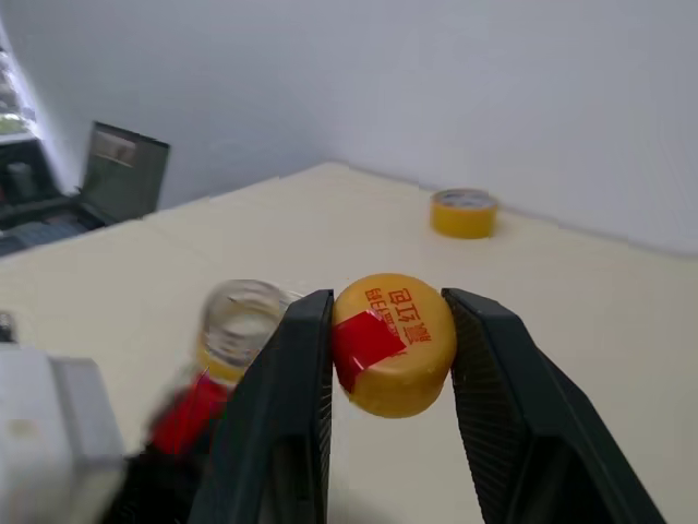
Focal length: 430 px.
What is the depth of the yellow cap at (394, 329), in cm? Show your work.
Physical size ≈ 3.0 cm
Edge pixels: (394, 274), (394, 417)
Apparent size = 417 - 274 = 143 px
Depth = focal length · physical size / apparent size = 430 · 3.0 / 143 = 9.0 cm
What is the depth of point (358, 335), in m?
0.085
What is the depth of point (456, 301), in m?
0.091
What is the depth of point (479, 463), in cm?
7.5
